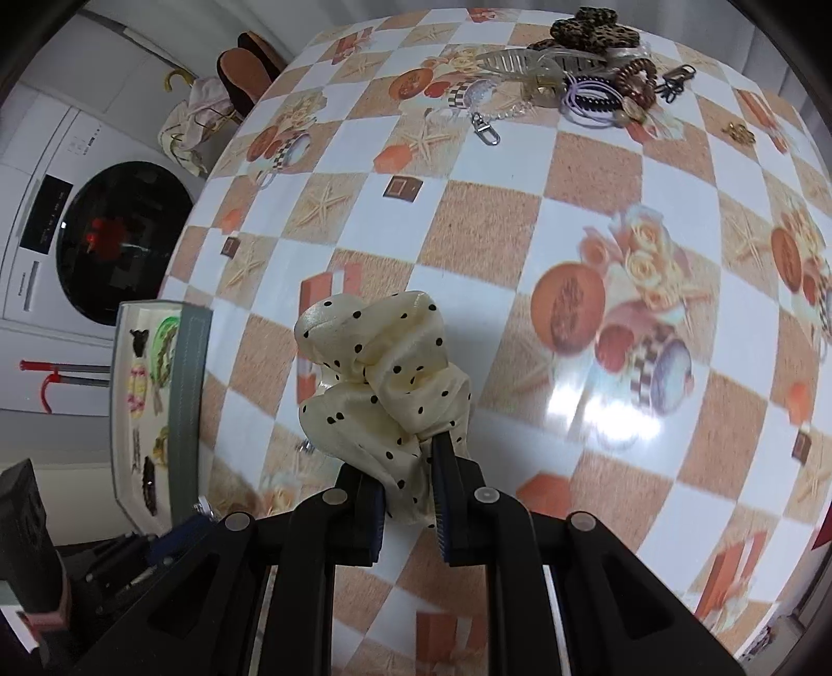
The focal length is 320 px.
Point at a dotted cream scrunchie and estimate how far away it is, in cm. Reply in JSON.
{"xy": [391, 390], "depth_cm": 9.9}
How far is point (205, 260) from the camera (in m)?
0.280
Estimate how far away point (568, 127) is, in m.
0.165
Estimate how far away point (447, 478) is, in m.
0.084
